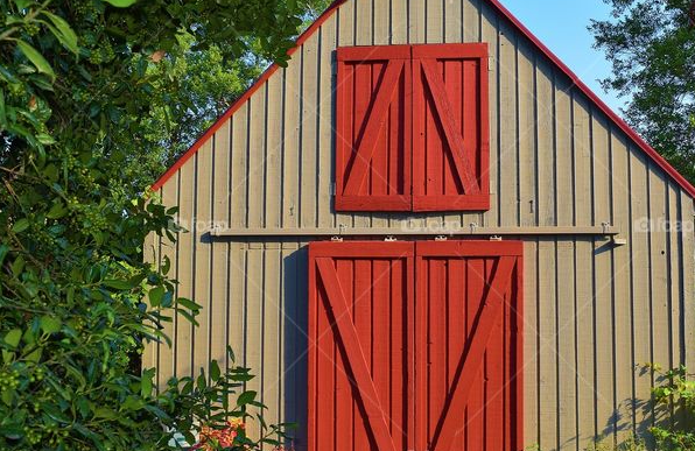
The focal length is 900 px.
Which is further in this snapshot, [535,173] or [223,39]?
[535,173]

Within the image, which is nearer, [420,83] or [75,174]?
[75,174]

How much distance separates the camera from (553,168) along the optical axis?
8.67 m

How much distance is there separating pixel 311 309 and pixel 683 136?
12.6 m

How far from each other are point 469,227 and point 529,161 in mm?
886

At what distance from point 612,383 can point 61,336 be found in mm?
7022

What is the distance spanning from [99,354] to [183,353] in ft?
23.5

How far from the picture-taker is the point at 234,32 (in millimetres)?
3640

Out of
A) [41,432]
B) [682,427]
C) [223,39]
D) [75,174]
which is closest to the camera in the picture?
[41,432]

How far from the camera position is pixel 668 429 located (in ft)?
27.0

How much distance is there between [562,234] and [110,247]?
259 inches

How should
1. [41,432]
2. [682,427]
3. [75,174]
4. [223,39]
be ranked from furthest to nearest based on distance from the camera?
1. [682,427]
2. [223,39]
3. [75,174]
4. [41,432]

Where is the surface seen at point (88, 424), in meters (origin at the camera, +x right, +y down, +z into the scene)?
(-0.64, 0.49, 2.25)

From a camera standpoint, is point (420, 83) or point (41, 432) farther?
point (420, 83)

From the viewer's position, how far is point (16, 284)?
217 centimetres

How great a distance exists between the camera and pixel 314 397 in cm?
880

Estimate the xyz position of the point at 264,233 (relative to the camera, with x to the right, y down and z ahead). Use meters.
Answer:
(-0.83, 0.08, 9.05)

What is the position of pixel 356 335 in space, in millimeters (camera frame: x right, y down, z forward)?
(88, 1071, 8763)

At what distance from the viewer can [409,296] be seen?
8734 mm

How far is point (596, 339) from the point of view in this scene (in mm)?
8457

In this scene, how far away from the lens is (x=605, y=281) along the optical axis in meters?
8.48

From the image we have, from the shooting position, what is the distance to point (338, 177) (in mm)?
8981

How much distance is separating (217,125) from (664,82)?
13883 millimetres
